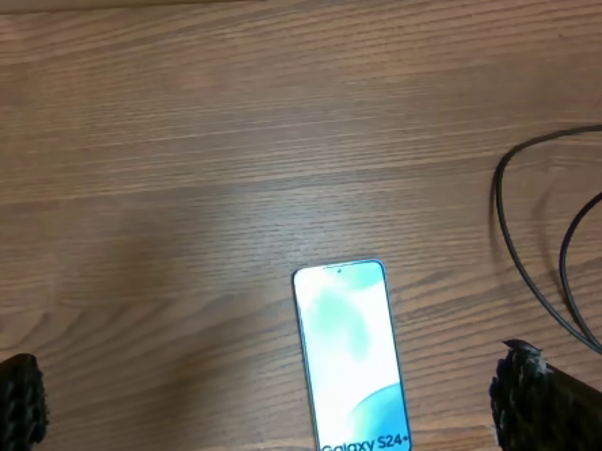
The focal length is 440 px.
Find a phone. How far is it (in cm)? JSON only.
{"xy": [340, 290], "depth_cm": 35.7}
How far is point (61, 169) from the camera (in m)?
0.362
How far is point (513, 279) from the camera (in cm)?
37.7
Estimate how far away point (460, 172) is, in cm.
38.5
